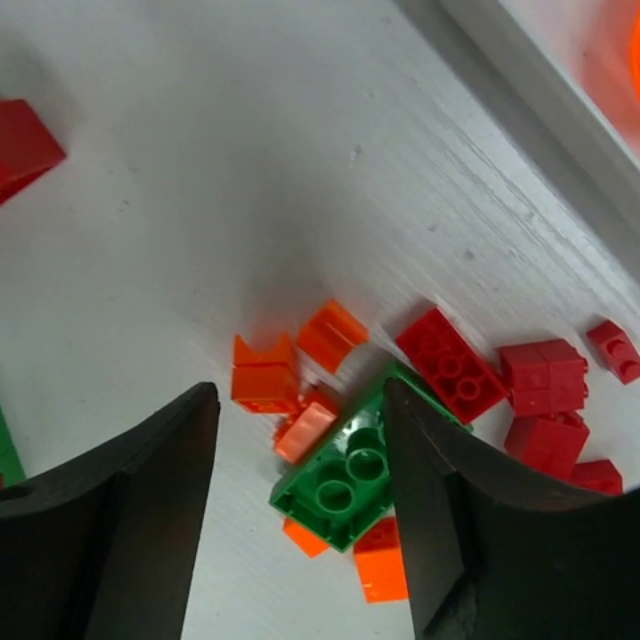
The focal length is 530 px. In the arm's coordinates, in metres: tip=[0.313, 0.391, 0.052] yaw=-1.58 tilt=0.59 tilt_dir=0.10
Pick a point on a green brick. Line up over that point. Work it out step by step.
Green brick: at (338, 494)
Going straight down, the gripper lands at: (305, 373)
Error right in the picture ≈ 0.009 m
Error up in the picture ≈ -0.044 m
Picture right, in the arm's axes = (cos(yaw), sin(yaw)) = (cos(-1.58), sin(-1.58)) = (-0.009, -1.000)
Picture up, in the arm's axes = (-sin(yaw), cos(yaw)) = (1.000, -0.009)
Move = error right × picture right + error up × picture up = 0.009 × (-0.009, -1.000) + (-0.044) × (1.000, -0.009) = (-0.044, -0.009) m
New position = tip + move = (0.313, 0.391) + (-0.044, -0.009) = (0.269, 0.382) m
Distance to move = √((-0.044)² + (-0.009)²) = 0.045 m
Already lined up (within 0.02 m)? 0.045 ≥ 0.02, so no
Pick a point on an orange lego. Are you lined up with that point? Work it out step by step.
Orange lego: at (332, 334)
Going straight down, the gripper lands at: (305, 373)
Error right in the picture ≈ 0.009 m
Error up in the picture ≈ 0.012 m
Picture right, in the arm's axes = (cos(yaw), sin(yaw)) = (cos(-1.58), sin(-1.58)) = (-0.009, -1.000)
Picture up, in the arm's axes = (-sin(yaw), cos(yaw)) = (1.000, -0.009)
Move = error right × picture right + error up × picture up = 0.009 × (-0.009, -1.000) + 0.012 × (1.000, -0.009) = (0.012, -0.009) m
New position = tip + move = (0.313, 0.391) + (0.012, -0.009) = (0.325, 0.382) m
Distance to move = √(0.012² + (-0.009)²) = 0.015 m
Lined up (within 0.02 m)? 0.015 < 0.02, so yes
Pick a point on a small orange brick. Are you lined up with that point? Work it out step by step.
Small orange brick: at (303, 536)
Going straight down, the gripper lands at: (305, 373)
Error right in the picture ≈ -0.002 m
Error up in the picture ≈ -0.063 m
Picture right, in the arm's axes = (cos(yaw), sin(yaw)) = (cos(-1.58), sin(-1.58)) = (-0.009, -1.000)
Picture up, in the arm's axes = (-sin(yaw), cos(yaw)) = (1.000, -0.009)
Move = error right × picture right + error up × picture up = -0.002 × (-0.009, -1.000) + (-0.063) × (1.000, -0.009) = (-0.063, 0.003) m
New position = tip + move = (0.313, 0.391) + (-0.063, 0.003) = (0.250, 0.394) m
Distance to move = √((-0.063)² + 0.003²) = 0.063 m
Lined up (within 0.02 m)? 0.063 ≥ 0.02, so no
